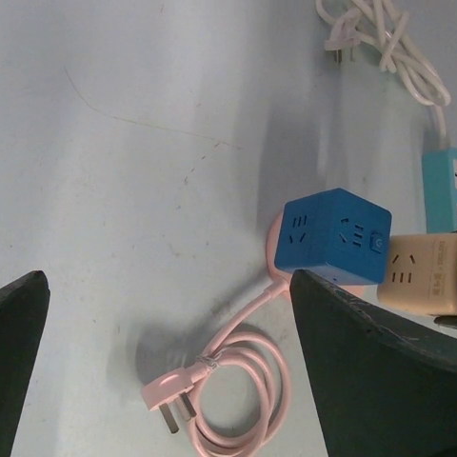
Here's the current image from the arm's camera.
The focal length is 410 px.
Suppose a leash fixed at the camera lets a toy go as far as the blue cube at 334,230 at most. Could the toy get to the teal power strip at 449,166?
no
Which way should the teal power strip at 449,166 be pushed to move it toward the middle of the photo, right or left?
left
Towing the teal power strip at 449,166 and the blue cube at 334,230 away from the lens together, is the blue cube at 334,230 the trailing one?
yes
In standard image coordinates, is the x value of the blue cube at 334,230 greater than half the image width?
yes
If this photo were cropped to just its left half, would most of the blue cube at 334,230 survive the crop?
no
